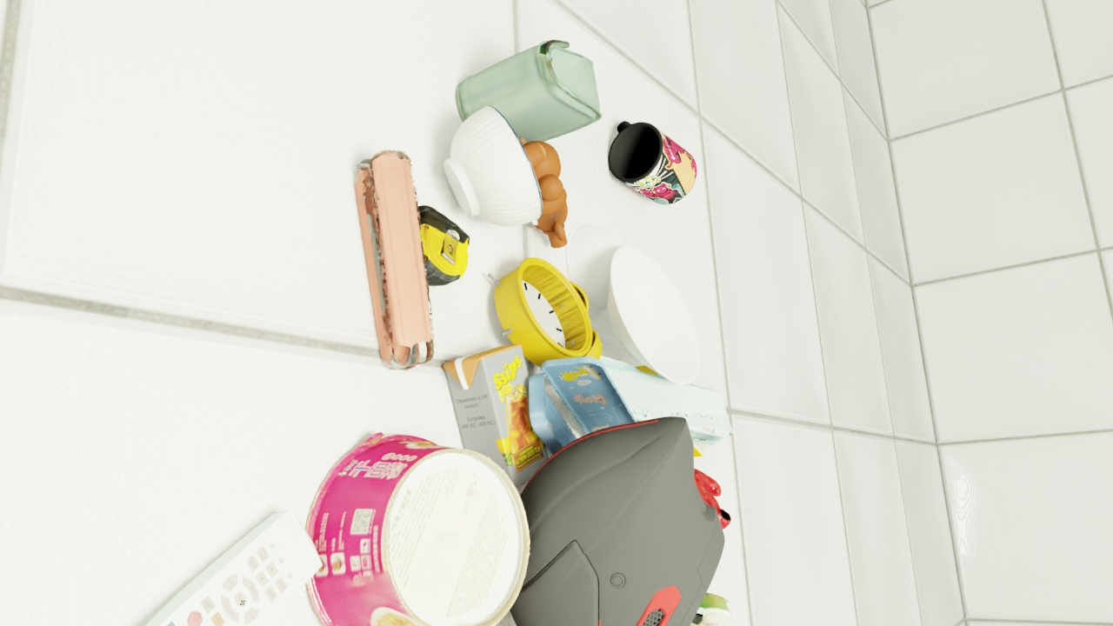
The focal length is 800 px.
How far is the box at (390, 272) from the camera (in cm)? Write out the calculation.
Opposite edges: (380, 152), (411, 368)
True size ~ 18.7 cm
Apparent size = sqrt((411 - 380)**2 + (368 - 152)**2) = 218 px
Depth = focal length * true size / apparent size = 800 * 18.7 / 218 = 68.6 cm
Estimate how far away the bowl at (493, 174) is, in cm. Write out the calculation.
Opposite edges: (481, 108), (534, 224)
True size ~ 12.2 cm
Apparent size = sqrt((534 - 481)**2 + (224 - 108)**2) = 128 px
Depth = focal length * true size / apparent size = 800 * 12.2 / 128 = 76.2 cm
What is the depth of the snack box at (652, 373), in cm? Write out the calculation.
Opposite edges: (640, 365), (702, 456)
True size ~ 13.8 cm
Apparent size = sqrt((702 - 640)**2 + (456 - 365)**2) = 110 px
Depth = focal length * true size / apparent size = 800 * 13.8 / 110 = 100.4 cm
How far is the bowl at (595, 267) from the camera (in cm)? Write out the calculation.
Opposite edges: (595, 225), (595, 308)
True size ~ 10.1 cm
Apparent size = 308 - 225 = 83 px
Depth = focal length * true size / apparent size = 800 * 10.1 / 83 = 97.3 cm
